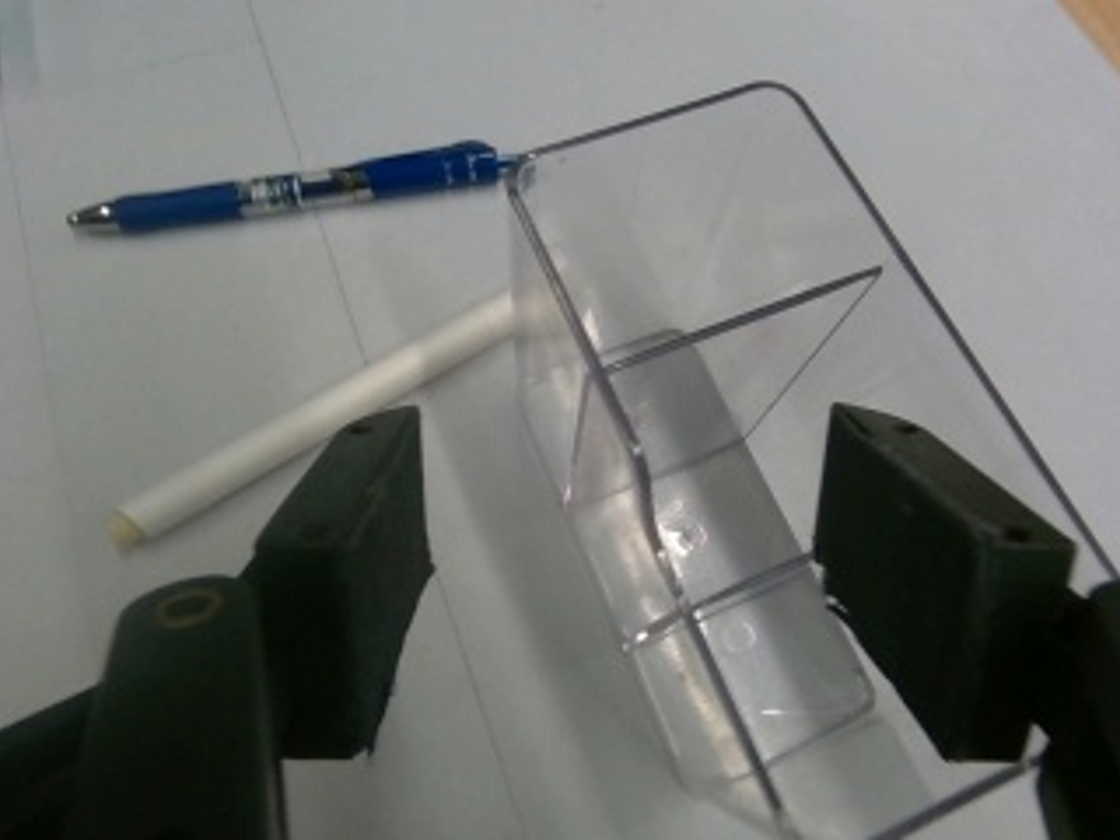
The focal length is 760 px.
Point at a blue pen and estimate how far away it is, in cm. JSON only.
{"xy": [428, 169], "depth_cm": 25.0}
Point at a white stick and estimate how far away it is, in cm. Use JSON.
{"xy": [232, 463], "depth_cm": 21.0}
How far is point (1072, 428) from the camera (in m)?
0.235
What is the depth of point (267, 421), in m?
0.215
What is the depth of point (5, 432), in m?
0.221
